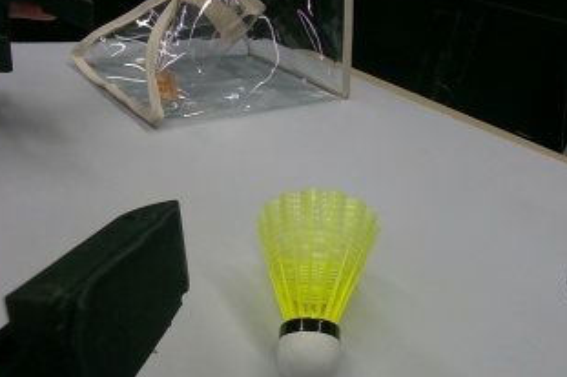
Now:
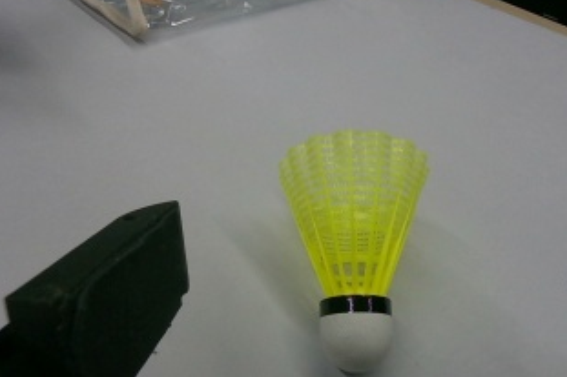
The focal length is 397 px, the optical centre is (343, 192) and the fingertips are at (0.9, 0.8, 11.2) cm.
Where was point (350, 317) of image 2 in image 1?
[303, 335]
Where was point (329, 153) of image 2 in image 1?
[296, 206]
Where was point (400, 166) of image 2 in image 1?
[352, 219]
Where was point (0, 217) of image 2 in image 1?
[15, 250]
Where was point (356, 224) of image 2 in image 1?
[313, 261]
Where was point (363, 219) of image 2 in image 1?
[320, 257]
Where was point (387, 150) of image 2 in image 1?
[342, 206]
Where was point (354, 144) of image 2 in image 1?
[316, 199]
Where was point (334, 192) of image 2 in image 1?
[298, 235]
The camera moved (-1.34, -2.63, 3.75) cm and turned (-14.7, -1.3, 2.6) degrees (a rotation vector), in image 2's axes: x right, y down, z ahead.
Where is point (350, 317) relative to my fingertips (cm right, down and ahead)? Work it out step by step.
In image 1: (303, 335)
Lens distortion: small
Without the rotation = (303, 335) rotated by (14.7, 1.3, -2.6) degrees = (318, 229)
Disparity in y = 229 - 317 = -88 px
Pixels from centre = 229 - 192 = 37 px
Depth = (focal length × move down - pixels from centre × move ahead) / disparity = (397 × (-2.63) - 37 × 3.75) / (-88) = (-1044.11 - 138.75) / (-88) = -1182.86 / (-88) = 13.4 cm
Right of the camera = (x - centre x) × depth / focal length = (350 - 343) × 13.4 / 397 = 0.2 cm
Down from the camera = (y - centre y) × depth / focal length = (317 - 192) × 13.4 / 397 = 4.2 cm
Offset = (right, down, depth) - fingertips = (0.2, 4.2, 13.4) - (0.9, 0.8, 11.2) = (-0.7, 3.4, 2.2) cm
Between the fingers? no
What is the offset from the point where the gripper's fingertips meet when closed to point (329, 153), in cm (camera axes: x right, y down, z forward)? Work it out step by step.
In image 1: (296, 206)
Lens distortion: small
Without the rotation = (296, 206) rotated by (14.7, 1.3, -2.6) degrees = (302, 105)
Disparity in y = 105 - 153 = -48 px
Pixels from centre = 105 - 192 = -87 px
Depth = (focal length × move down - pixels from centre × move ahead) / disparity = (397 × (-2.63) - (-87) × 3.75) / (-48) = (-1044.11 - (-326.25)) / (-48) = -717.86 / (-48) = 15.0 cm
Right of the camera = (x - centre x) × depth / focal length = (329 - 343) × 15.0 / 397 = -0.5 cm
Down from the camera = (y - centre y) × depth / focal length = (153 - 192) × 15.0 / 397 = -1.5 cm
Offset = (right, down, depth) - fingertips = (-0.5, -1.5, 15.0) - (0.9, 0.8, 11.2) = (-1.4, -2.3, 3.8) cm
Between the fingers? no
